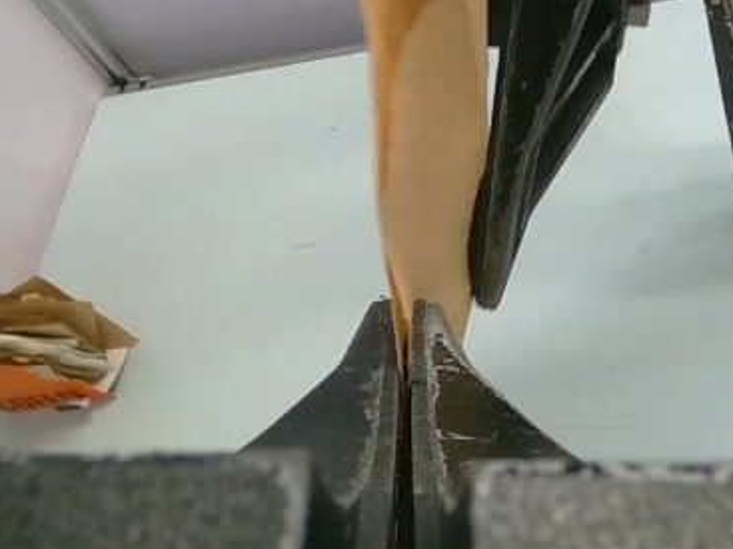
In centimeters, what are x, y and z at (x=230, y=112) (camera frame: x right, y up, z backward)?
(-15.0, 18.2, -87.4)

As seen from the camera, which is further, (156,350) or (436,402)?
(156,350)

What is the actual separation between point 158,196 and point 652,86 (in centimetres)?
51.6

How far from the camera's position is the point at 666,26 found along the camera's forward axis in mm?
725

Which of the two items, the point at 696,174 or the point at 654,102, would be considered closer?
the point at 696,174

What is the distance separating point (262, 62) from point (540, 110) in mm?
817

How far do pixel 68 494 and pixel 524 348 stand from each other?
60.2cm

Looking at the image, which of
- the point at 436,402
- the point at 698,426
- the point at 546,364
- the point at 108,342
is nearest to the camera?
the point at 436,402

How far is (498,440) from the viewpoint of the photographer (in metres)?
0.09

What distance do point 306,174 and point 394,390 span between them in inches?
27.47

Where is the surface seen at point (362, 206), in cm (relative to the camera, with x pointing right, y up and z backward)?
(-0.3, 6.5, -74.4)

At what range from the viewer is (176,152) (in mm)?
871

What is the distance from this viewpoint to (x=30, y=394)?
2.347 feet

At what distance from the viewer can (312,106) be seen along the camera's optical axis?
0.83 meters

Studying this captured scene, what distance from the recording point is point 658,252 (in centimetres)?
61.8

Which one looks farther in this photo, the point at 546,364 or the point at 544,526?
the point at 546,364

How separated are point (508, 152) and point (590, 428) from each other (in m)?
0.44

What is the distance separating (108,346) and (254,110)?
299mm

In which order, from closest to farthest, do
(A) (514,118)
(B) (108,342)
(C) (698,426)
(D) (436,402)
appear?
(D) (436,402) → (A) (514,118) → (C) (698,426) → (B) (108,342)

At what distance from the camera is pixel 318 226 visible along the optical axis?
0.75 metres

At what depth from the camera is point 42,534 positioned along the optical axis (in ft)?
0.11

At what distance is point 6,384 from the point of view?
691mm

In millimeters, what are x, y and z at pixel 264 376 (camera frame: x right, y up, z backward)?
(-87, -87, -691)
